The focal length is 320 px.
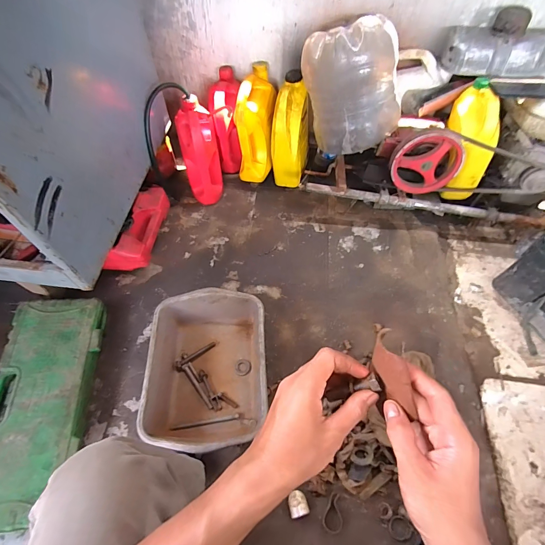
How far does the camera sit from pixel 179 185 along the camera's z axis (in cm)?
114.1

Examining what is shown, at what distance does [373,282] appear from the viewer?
95.9 cm

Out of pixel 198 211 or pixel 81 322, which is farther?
pixel 198 211

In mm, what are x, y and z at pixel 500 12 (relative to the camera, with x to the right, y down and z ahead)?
(565, -643, 783)

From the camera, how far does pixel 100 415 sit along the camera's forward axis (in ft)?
2.43

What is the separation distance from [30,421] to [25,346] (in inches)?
7.09

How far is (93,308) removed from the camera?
825 millimetres

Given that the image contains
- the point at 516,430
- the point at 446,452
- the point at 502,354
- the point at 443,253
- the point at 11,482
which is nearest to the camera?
the point at 446,452

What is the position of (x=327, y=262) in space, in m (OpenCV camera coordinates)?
(0.174, -0.030, 0.989)

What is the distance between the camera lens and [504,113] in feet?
3.02

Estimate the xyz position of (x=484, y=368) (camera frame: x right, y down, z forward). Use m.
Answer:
(0.563, 0.256, 0.840)

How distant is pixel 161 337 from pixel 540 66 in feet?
3.88

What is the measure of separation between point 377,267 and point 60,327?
0.89 meters

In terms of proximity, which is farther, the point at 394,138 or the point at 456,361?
the point at 394,138

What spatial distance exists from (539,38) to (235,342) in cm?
108.6

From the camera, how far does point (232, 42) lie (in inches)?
38.21

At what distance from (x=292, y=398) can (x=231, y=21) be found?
1.07 m

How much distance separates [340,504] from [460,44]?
1.15m

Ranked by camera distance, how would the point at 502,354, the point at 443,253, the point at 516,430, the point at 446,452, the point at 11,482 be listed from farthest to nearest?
the point at 443,253
the point at 502,354
the point at 516,430
the point at 11,482
the point at 446,452

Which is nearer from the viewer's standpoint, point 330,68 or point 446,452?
point 446,452

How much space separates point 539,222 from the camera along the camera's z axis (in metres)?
0.98

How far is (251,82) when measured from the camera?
94.7 centimetres

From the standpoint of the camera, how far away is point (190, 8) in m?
0.90
